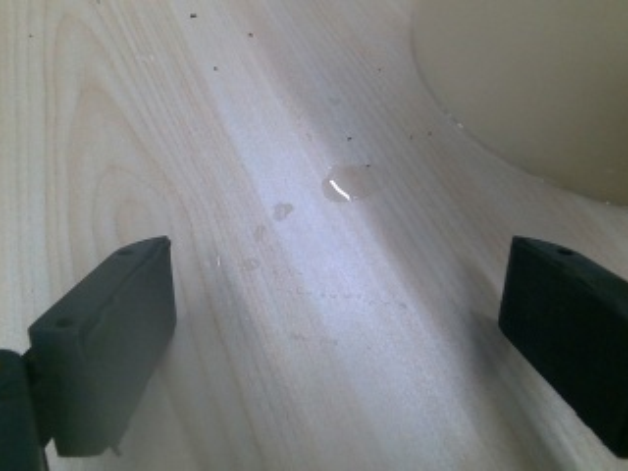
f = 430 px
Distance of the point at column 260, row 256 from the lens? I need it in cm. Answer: Roughly 11.2 cm
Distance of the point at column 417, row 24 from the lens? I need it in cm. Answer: Roughly 15.8 cm
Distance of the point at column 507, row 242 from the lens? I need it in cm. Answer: Roughly 11.6 cm
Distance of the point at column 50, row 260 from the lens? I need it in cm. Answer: Roughly 11.0 cm
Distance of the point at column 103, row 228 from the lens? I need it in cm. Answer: Roughly 11.5 cm
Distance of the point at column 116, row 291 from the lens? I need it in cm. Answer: Roughly 6.3 cm
